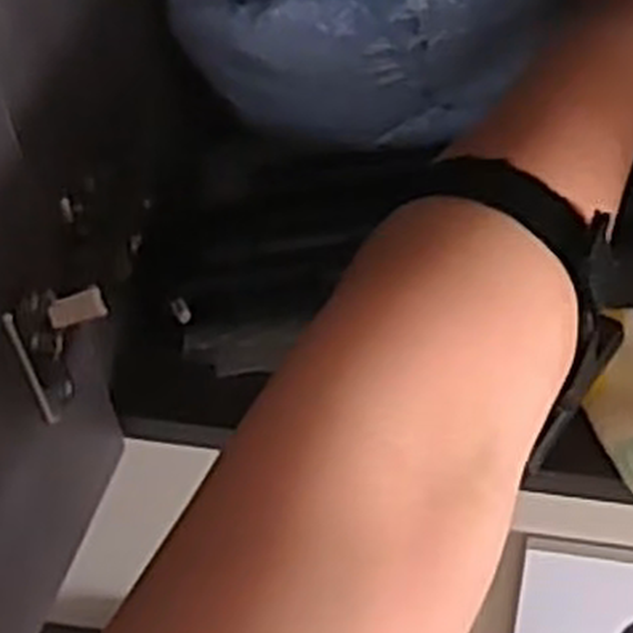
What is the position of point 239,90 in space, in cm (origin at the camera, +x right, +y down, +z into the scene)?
(-3.3, -9.7, 48.8)

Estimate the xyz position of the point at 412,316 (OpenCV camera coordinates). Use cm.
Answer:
(2.7, 0.0, 30.8)

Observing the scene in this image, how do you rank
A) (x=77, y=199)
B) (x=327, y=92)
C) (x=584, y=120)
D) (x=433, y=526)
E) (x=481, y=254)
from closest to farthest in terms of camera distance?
(x=433, y=526) < (x=481, y=254) < (x=584, y=120) < (x=77, y=199) < (x=327, y=92)

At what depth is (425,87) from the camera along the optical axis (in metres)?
0.481

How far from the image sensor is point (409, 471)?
0.959ft

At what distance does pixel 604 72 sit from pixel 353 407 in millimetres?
161

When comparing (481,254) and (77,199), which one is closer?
(481,254)

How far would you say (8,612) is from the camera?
40.3cm

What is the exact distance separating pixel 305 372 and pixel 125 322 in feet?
0.681

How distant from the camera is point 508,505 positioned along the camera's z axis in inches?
12.52

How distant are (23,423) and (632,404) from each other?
23.5 centimetres

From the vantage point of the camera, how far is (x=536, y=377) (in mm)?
327

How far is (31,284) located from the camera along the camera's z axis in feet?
1.276

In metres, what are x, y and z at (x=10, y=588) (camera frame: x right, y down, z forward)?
(-0.108, 0.097, 0.402)

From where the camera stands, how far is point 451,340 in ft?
1.013

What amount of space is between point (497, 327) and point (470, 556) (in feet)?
0.213

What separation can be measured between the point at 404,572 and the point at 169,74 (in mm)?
296

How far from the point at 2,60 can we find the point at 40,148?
0.140 feet

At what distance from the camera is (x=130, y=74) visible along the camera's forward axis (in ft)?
1.531

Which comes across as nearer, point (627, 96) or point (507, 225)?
point (507, 225)

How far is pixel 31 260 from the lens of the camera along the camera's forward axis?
1.275 ft

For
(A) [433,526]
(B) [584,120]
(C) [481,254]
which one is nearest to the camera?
(A) [433,526]

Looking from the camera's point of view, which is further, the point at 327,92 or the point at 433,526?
the point at 327,92
